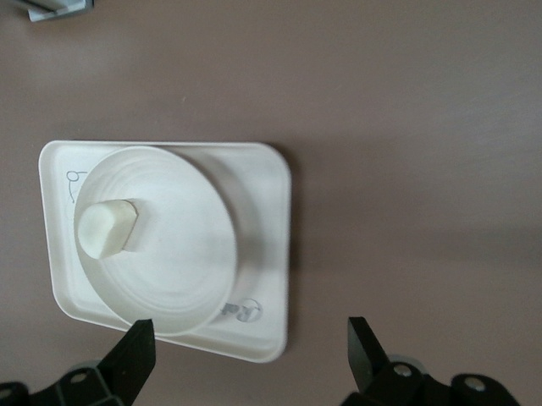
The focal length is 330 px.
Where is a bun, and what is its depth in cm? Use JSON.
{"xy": [107, 229], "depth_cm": 33.6}
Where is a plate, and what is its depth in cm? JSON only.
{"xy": [182, 258], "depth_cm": 34.9}
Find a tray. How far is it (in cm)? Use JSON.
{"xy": [269, 212], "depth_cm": 30.8}
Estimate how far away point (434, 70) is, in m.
0.248
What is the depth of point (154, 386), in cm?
39.9
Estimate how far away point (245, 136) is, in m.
0.306
